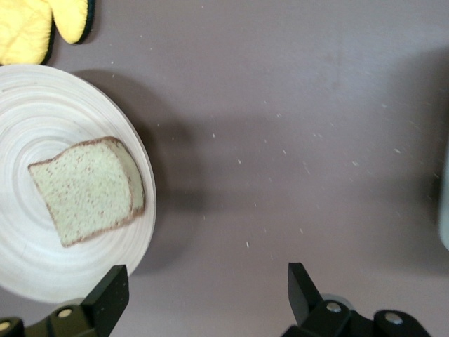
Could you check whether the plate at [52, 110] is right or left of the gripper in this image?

Left.

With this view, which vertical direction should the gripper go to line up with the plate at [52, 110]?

Up.

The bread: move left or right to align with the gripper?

Right.

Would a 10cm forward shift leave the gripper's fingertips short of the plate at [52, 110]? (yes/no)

Yes.

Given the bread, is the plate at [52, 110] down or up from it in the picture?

Up.

